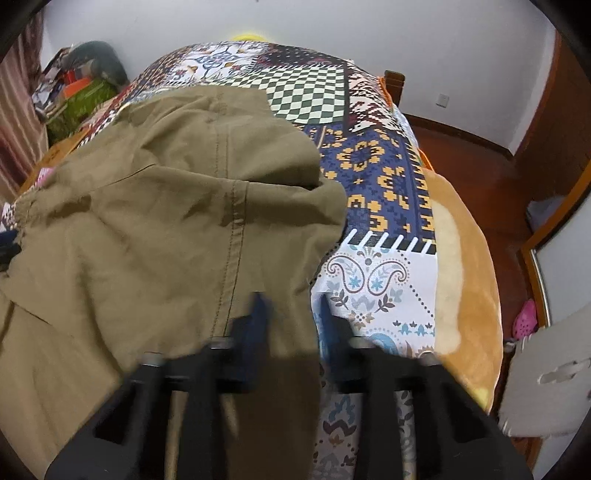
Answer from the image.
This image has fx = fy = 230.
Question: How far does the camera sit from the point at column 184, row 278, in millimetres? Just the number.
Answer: 131

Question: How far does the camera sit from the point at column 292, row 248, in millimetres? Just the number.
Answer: 148

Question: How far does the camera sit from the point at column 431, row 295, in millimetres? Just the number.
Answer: 131

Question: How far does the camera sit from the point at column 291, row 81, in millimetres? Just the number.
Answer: 323

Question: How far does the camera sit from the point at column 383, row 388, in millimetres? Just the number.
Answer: 53

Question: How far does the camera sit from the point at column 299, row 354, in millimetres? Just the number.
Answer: 115

